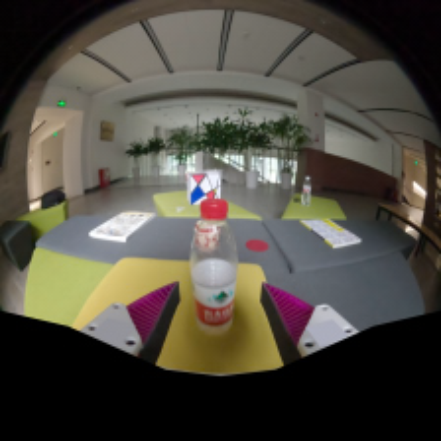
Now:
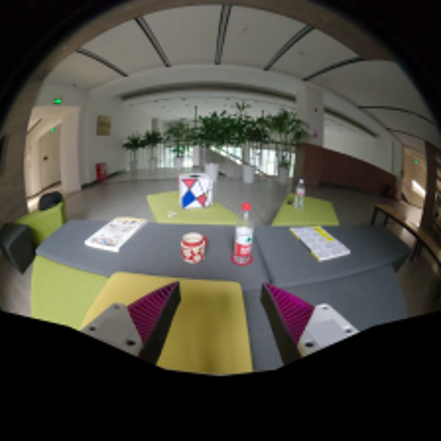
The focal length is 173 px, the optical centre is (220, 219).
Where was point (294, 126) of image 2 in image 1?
[296, 131]
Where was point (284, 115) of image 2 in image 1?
[286, 120]
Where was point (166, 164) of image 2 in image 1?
[168, 171]
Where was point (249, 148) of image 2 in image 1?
[251, 155]
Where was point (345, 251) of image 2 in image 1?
[357, 239]
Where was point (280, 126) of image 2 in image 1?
[282, 132]
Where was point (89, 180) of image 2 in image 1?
[92, 185]
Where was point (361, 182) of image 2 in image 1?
[362, 185]
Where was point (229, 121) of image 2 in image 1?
[232, 126]
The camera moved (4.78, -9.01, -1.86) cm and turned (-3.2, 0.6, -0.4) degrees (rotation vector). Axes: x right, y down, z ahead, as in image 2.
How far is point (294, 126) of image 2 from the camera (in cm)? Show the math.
Same point in image 1: (296, 131)
Lens distortion: too large to triangulate
Depth by eye: about 344.4 cm
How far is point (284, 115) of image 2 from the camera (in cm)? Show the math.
Same point in image 1: (286, 120)
Lens distortion: too large to triangulate
Depth by eye: about 333.7 cm
